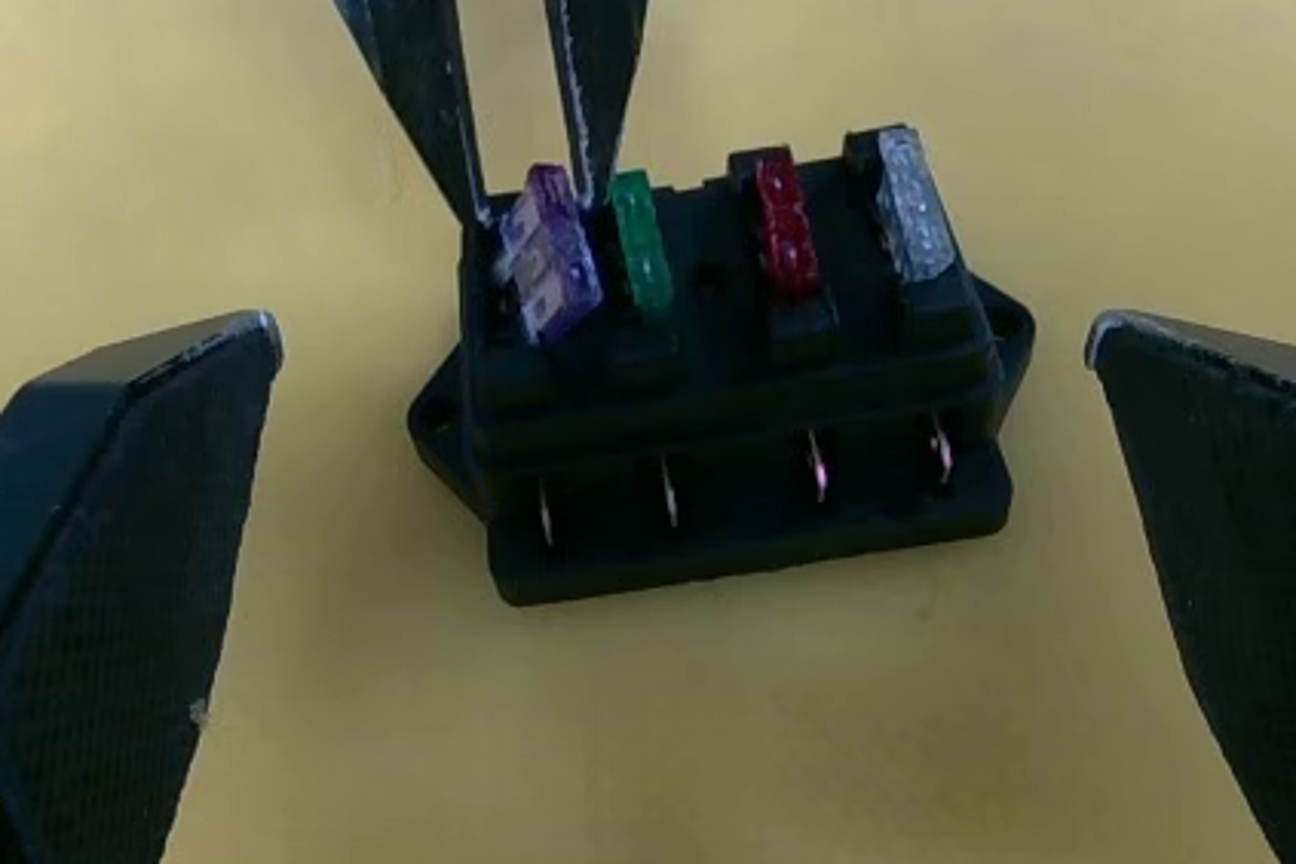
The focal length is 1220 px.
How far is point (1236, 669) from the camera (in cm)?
8.2
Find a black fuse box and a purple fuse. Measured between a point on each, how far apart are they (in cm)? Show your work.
Black fuse box: pixel (749, 427), depth ≈ 13.7 cm
Purple fuse: pixel (546, 258), depth ≈ 14.2 cm
Difference in the image plane ≈ 3.0 cm
Depth difference = 14.2 - 13.7 = 0.5 cm
Straight-line distance = √(difference in the image plane² + depth difference²) = √(3.0² + 0.5²) = 3.0 cm
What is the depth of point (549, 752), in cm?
13.7
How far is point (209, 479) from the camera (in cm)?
8.8
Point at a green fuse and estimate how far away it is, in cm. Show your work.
Position in the image: (641, 243)
Edge pixels: (624, 172), (658, 318)
Size in the image = √((658 - 624)² + (318 - 172)²) = 150 px
Physical size ≈ 1.8 cm
Distance = focal length · physical size / size in the image = 1220 · 1.8 / 150 = 14.6 cm
